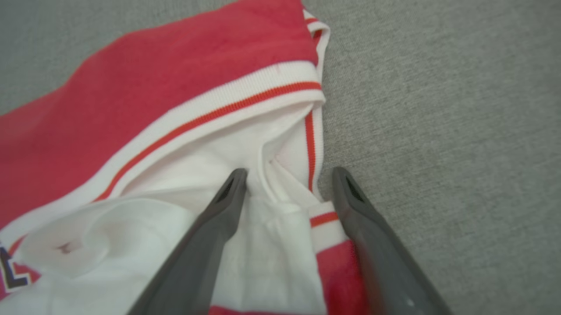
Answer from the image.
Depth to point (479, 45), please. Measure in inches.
3.7 in
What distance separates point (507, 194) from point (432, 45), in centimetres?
7.1 cm
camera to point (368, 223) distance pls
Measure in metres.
0.072 m
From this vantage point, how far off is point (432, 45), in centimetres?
9.7 cm
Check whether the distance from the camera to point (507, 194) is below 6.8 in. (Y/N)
Y
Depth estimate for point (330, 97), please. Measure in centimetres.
9.9 cm
